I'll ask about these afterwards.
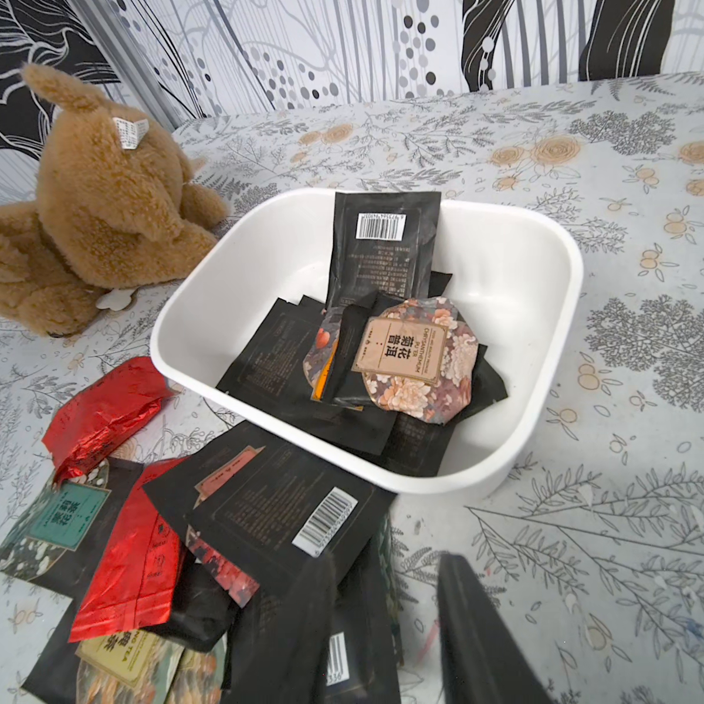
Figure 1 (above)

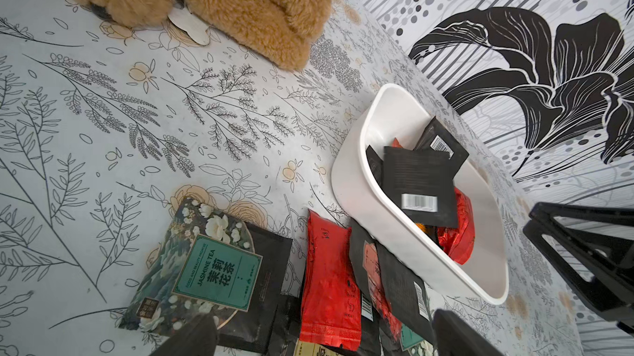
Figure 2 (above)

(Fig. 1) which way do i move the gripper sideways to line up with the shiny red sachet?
left

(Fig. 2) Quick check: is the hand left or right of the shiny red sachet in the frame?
left

